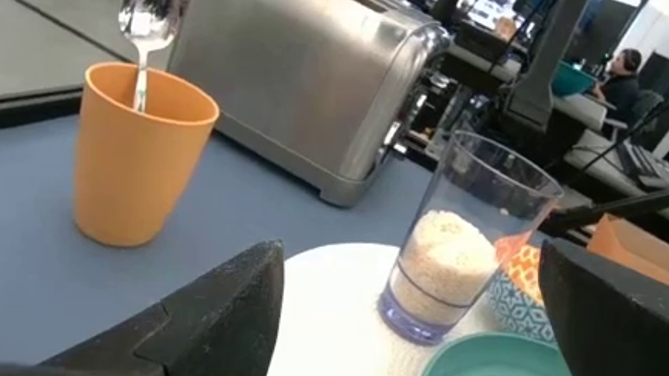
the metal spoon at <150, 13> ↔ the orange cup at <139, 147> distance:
4 inches
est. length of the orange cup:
5 inches
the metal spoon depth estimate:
13 inches
